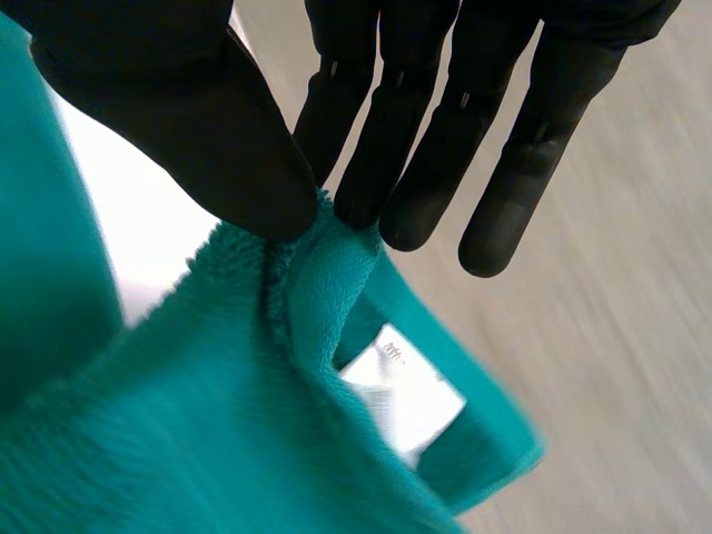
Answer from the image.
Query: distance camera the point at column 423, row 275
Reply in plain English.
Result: The camera sees the point at column 423, row 275 at a depth of 23.7 in.
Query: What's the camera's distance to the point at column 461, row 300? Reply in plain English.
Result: The scene depth at the point at column 461, row 300 is 22.9 in.
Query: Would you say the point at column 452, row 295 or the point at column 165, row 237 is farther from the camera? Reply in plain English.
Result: Of the point at column 452, row 295 and the point at column 165, row 237, the camera is farther from the point at column 452, row 295.
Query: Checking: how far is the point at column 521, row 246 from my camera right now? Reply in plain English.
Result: The point at column 521, row 246 lies at roughly 22.0 in from the camera.
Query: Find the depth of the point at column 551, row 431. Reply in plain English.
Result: The range from the camera to the point at column 551, row 431 is 21.1 in.
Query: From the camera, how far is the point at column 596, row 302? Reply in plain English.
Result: The point at column 596, row 302 lies at roughly 20.7 in from the camera.
